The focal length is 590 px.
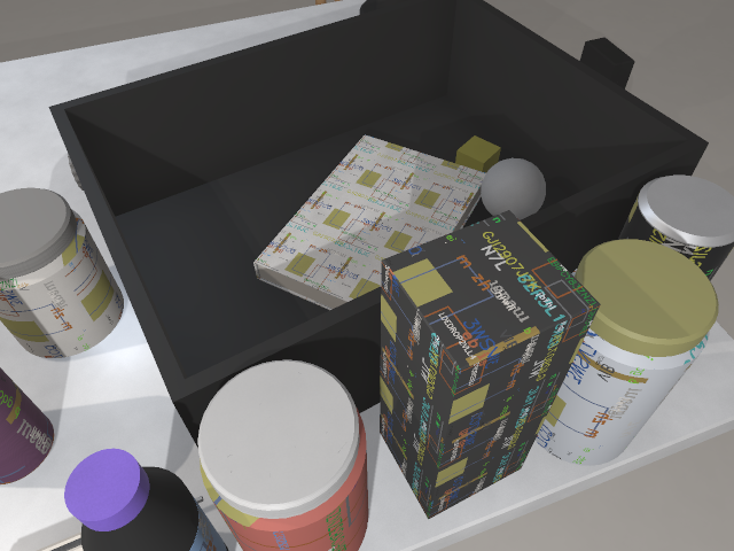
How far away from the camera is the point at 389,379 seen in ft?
1.094

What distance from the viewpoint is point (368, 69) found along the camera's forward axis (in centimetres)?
58.7

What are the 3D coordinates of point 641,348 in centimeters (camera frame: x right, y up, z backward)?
(13.5, -3.6, -28.7)

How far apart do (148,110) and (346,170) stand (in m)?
0.180

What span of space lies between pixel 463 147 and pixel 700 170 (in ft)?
4.515

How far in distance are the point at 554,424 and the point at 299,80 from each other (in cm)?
38.0

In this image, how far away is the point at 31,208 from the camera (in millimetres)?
402

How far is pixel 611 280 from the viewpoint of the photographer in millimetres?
305

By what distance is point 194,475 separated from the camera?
1.284 ft

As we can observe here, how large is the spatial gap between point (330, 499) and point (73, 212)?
291 millimetres

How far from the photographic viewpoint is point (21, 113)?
2.173 feet

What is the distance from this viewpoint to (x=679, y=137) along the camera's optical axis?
1.409 feet

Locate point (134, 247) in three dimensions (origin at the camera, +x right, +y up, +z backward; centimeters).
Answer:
(-20.7, 2.5, -52.2)

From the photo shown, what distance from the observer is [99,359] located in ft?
1.478

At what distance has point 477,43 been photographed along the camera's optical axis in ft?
1.920

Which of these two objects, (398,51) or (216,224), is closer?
(216,224)

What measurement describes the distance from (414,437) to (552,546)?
82.9 cm

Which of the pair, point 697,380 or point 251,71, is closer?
point 697,380

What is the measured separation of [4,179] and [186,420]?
0.424 meters

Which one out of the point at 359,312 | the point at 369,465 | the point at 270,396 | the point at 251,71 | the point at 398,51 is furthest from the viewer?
the point at 398,51

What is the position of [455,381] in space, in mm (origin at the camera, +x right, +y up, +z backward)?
(36, -43, -239)

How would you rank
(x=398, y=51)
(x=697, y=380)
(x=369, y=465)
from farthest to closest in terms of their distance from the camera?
(x=398, y=51) → (x=697, y=380) → (x=369, y=465)
